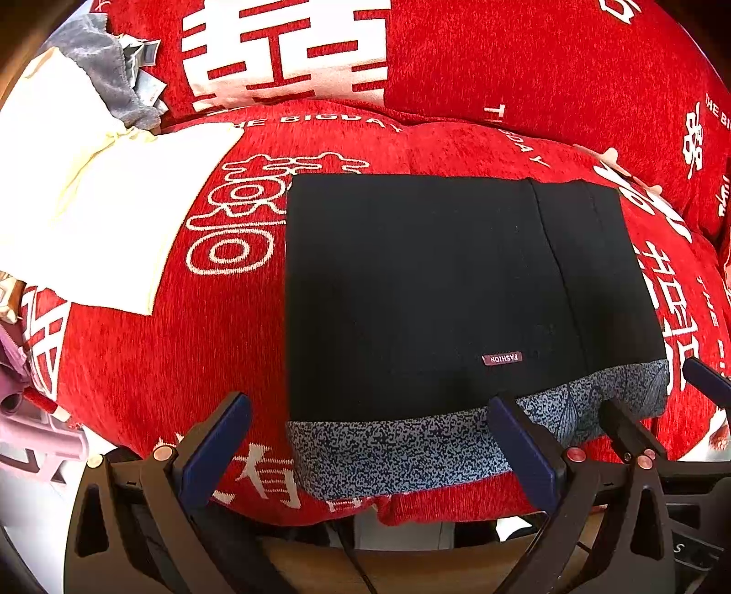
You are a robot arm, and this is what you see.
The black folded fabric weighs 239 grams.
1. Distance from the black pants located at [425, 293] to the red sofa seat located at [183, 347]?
approx. 17.4 cm
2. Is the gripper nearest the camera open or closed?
The gripper is open, with its fingers spread apart.
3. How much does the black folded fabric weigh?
The black folded fabric weighs 239 grams.
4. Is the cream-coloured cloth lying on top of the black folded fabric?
No, it's off to the left.
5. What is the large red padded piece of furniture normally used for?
It is normally used for sitting on.
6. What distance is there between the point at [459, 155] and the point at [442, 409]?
approx. 32.4 cm
